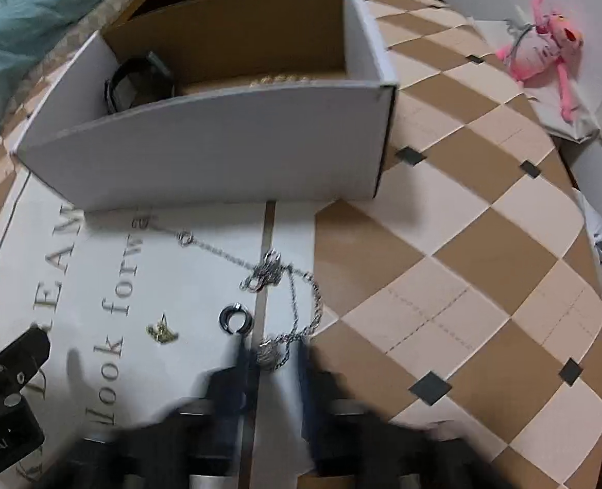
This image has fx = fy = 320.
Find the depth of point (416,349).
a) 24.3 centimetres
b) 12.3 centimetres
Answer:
b
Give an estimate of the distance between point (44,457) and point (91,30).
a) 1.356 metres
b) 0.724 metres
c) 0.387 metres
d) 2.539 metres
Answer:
b
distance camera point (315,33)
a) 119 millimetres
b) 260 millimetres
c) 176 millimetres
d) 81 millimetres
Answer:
c
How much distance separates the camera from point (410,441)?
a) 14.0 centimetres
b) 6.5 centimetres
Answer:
b
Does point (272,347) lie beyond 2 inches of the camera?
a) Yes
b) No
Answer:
a
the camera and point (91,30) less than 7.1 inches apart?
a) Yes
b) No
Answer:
b
